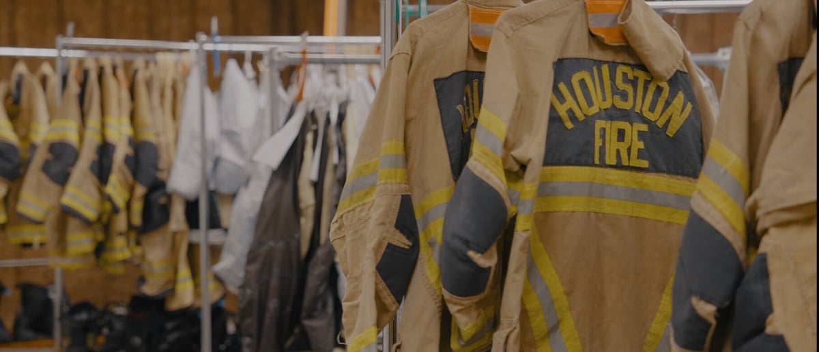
Prompt: How far is the white garment at [250, 187] from me, looking through this camera? Answer in a sentence.
Response: It's about 4.22 m away.

Prompt: I'm curious how long the jacket sleeve at [91, 157] is. Tell me briefly.
Response: 0.69 m.

Prompt: How far does the camera sit from the jacket sleeve at [91, 157]? Answer in a sentence.
Response: That's 4.52 m.

